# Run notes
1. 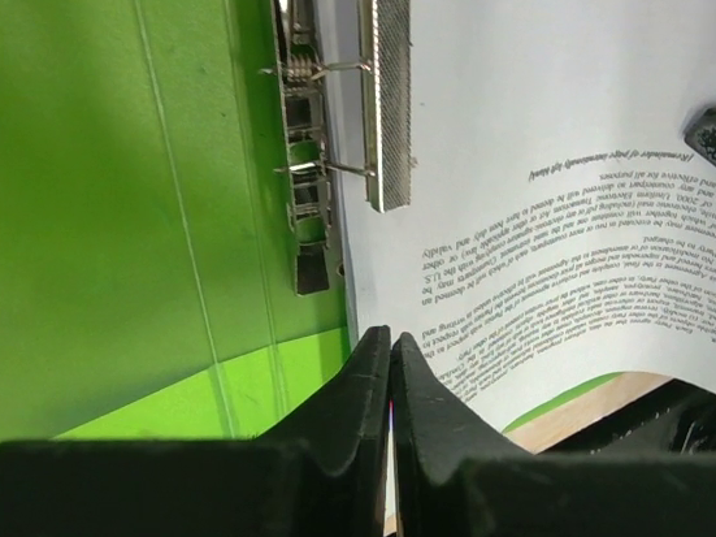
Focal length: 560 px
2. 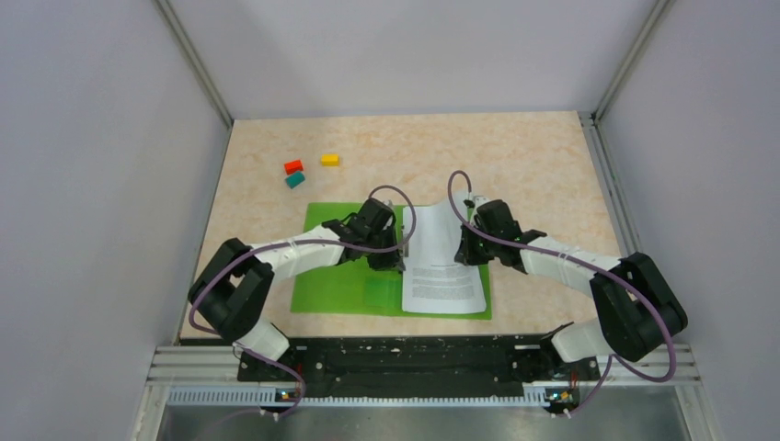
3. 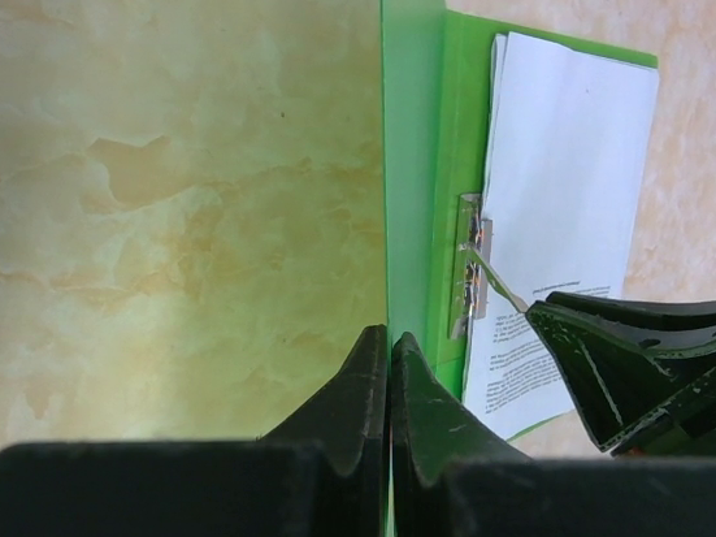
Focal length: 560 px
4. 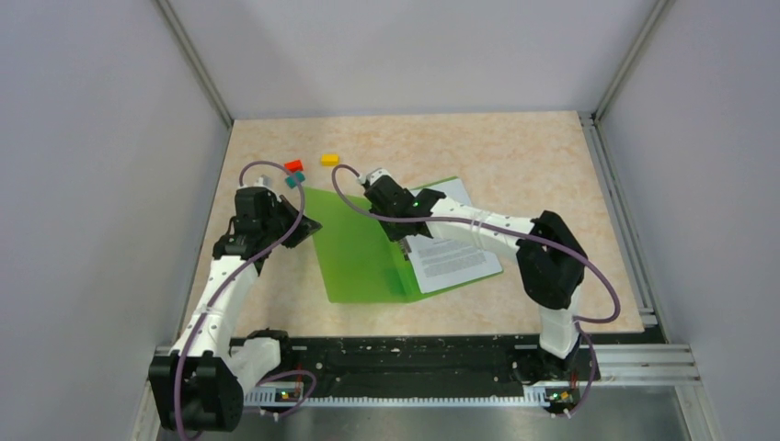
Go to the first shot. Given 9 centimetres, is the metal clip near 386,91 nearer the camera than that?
no
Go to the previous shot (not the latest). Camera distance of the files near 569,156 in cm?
Roughly 41.8 centimetres from the viewpoint.
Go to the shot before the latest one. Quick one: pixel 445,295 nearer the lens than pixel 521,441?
yes
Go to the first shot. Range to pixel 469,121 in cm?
Depth: 16.4 centimetres.
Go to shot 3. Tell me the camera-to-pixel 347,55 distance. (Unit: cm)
Its depth is about 28.5 centimetres.
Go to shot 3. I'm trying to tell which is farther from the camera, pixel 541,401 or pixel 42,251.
I'd go with pixel 541,401.
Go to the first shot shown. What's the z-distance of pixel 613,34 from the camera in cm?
I'd say 17.2 centimetres.
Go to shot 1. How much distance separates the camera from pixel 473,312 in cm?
Looks like 21.0 centimetres.
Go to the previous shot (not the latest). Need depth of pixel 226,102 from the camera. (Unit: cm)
Maybe 25.4 centimetres.
